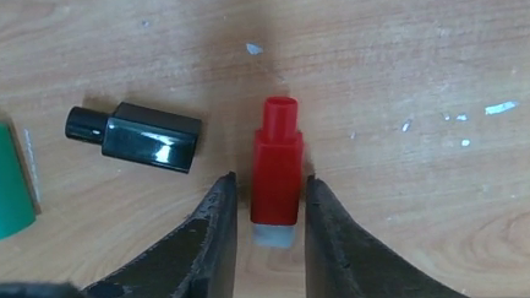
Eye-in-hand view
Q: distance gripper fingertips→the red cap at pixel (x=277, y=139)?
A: Estimated at 1.9 centimeters.
